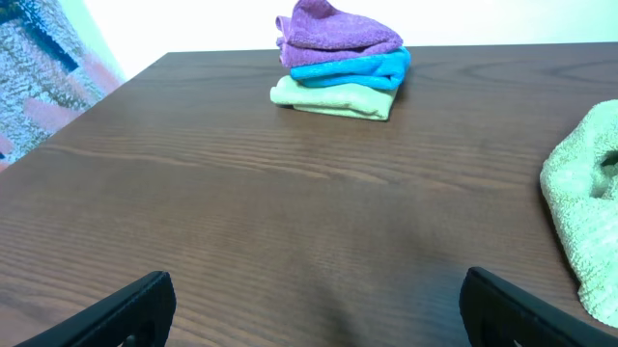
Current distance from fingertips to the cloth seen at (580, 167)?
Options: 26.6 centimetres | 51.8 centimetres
26.6 centimetres
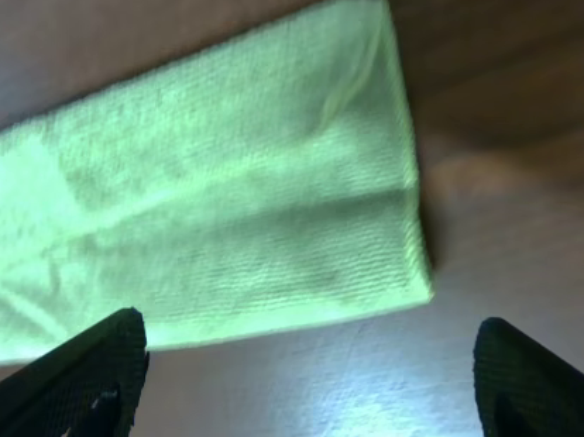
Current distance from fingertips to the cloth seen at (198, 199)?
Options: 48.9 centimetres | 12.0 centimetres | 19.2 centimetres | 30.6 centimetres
12.0 centimetres
